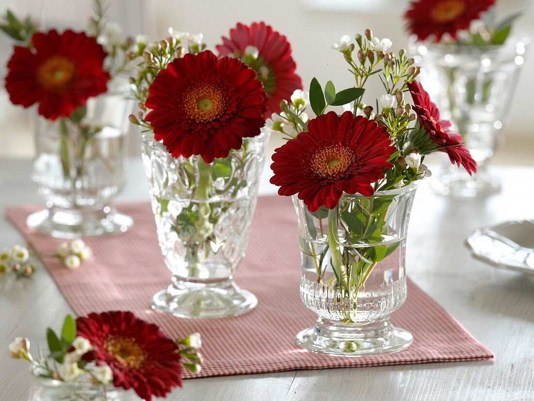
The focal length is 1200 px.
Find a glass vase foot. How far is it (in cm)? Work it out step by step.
Pixel: (353, 338)
Opposite edges: (295, 337), (412, 338)
Size in the image = √((412 - 295)² + (338 - 337)²) = 117 px
Physical size ≈ 8.8 cm
Depth = focal length · physical size / size in the image = 1200 · 8.8 / 117 = 90.3 cm
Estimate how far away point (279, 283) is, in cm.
107.6
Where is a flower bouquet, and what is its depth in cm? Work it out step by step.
Pixel: (358, 195)
Opposite edges: (344, 355), (371, 32)
Size in the image = √((371 - 344)² + (355 - 32)²) = 324 px
Physical size ≈ 23.3 cm
Depth = focal length · physical size / size in the image = 1200 · 23.3 / 324 = 86.3 cm
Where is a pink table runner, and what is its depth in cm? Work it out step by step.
Pixel: (260, 275)
Opposite edges: (6, 211), (492, 353)
Size in the image = √((492 - 6)² + (353 - 211)²) = 506 px
Physical size ≈ 43.2 cm
Depth = focal length · physical size / size in the image = 1200 · 43.2 / 506 = 102.5 cm
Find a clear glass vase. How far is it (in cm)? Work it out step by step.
Pixel: (204, 225)
Opposite edges: (201, 158), (202, 316)
Size in the image = √((202 - 201)² + (316 - 158)²) = 158 px
Physical size ≈ 13.0 cm
Depth = focal length · physical size / size in the image = 1200 · 13.0 / 158 = 98.7 cm
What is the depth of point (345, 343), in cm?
90.7
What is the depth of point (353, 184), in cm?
80.8
